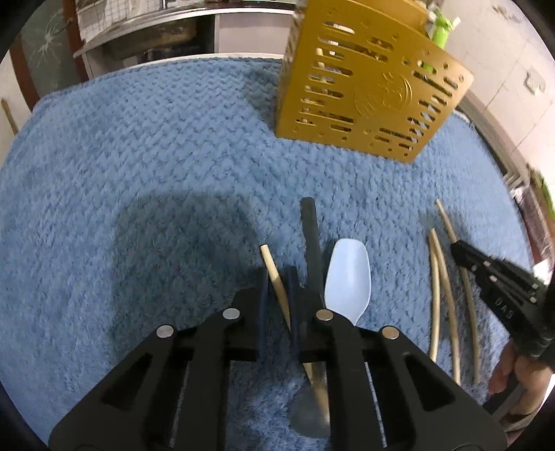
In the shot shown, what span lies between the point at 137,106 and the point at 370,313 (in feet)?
0.949

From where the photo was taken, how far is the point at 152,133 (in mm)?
158

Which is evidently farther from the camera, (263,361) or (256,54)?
(256,54)

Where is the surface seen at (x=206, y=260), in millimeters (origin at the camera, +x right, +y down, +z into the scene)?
(-42, 23, 122)

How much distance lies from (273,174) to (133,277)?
0.399ft

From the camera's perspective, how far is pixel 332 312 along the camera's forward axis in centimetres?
7.8

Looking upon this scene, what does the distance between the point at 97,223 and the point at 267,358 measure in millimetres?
148

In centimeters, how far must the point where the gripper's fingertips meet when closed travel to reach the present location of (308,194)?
6.3

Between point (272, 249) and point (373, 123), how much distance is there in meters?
0.134

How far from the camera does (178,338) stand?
64 mm

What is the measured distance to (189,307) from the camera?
0.108 meters

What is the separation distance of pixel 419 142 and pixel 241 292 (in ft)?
0.677

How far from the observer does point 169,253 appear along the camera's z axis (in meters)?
0.119

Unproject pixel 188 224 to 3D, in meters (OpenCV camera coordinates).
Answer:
(-0.057, 0.002, 0.129)

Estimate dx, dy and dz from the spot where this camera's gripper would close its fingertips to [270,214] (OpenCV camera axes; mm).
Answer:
(-4, -39, 11)

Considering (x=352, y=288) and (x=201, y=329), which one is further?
(x=352, y=288)

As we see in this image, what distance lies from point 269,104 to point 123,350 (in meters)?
0.240

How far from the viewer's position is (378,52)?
0.318 feet

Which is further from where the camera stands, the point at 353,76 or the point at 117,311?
the point at 353,76

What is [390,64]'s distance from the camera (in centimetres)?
10.4

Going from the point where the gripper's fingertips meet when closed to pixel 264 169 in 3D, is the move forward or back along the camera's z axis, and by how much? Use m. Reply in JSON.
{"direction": "forward", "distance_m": 0.026}

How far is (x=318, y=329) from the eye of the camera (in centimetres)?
7.3

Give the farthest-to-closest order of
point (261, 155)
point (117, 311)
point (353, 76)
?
point (261, 155)
point (353, 76)
point (117, 311)

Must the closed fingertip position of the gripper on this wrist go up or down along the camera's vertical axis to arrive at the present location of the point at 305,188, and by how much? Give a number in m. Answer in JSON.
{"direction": "up", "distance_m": 0.059}

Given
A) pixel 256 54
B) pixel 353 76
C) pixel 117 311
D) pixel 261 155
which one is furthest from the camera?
pixel 256 54

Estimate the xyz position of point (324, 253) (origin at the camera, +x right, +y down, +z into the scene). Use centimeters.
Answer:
(3.1, 2.1, 13.6)

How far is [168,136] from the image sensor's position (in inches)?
6.26
